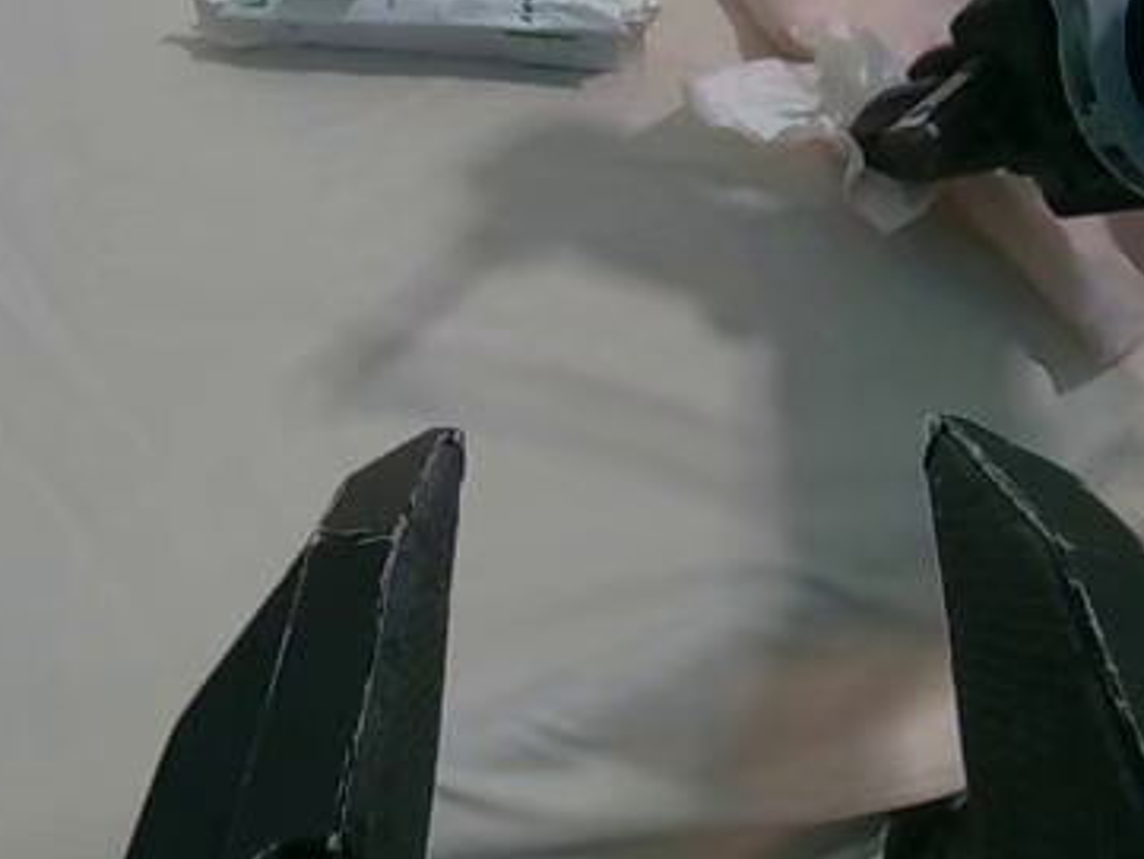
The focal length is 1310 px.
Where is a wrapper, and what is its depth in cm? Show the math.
Pixel: (419, 20)
Edge pixels: (194, 10), (643, 34)
Apparent size = √((643 − 194)² + (34 − 10)²) = 450 px
Physical size ≈ 14.1 cm
Depth = focal length × physical size ÷ apparent size = 1310 × 14.1 ÷ 450 = 41.0 cm
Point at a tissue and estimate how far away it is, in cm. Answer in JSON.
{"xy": [781, 99], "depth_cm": 38.5}
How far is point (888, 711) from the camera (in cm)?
31.5
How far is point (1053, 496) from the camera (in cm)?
9.4
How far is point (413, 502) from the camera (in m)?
0.095
